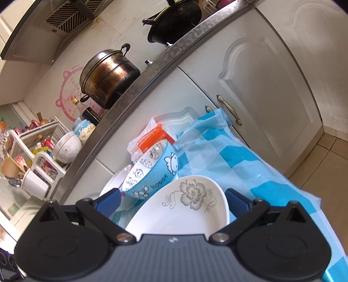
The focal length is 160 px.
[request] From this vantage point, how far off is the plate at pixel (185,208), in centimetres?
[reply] 16.2
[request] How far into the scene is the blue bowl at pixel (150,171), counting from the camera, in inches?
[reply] 8.9
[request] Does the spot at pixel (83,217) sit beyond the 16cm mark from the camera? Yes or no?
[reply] no
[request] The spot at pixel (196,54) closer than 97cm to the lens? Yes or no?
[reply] yes
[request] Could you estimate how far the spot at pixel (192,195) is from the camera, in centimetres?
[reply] 16.0
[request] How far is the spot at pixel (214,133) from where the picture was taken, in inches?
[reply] 12.2
